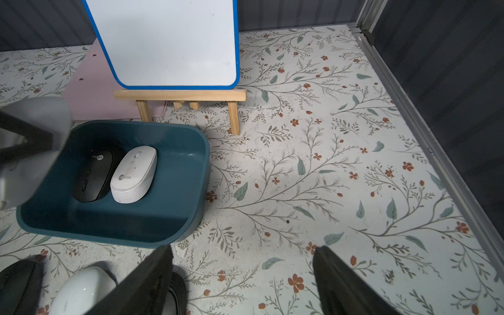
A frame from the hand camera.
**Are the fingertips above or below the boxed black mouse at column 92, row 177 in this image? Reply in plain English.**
In the image, the fingertips are below the boxed black mouse at column 92, row 177.

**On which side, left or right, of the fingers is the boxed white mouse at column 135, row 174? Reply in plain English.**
With the gripper as reference, the boxed white mouse at column 135, row 174 sits to the left.

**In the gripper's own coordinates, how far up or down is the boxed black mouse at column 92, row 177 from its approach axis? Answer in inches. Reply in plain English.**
The gripper's vertical error to the boxed black mouse at column 92, row 177, expressed in its own frame, is 2.8 inches down.

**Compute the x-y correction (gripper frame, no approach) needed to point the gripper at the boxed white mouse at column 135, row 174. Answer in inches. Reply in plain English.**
Aligning the claw with the boxed white mouse at column 135, row 174 in the end effector's frame takes 6.9 inches left and 2.5 inches down.

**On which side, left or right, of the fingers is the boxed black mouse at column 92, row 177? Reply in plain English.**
With the gripper as reference, the boxed black mouse at column 92, row 177 sits to the left.

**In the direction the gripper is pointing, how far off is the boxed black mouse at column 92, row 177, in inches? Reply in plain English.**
In the gripper's forward direction, the gap from the tips to the boxed black mouse at column 92, row 177 measures 6.8 inches.

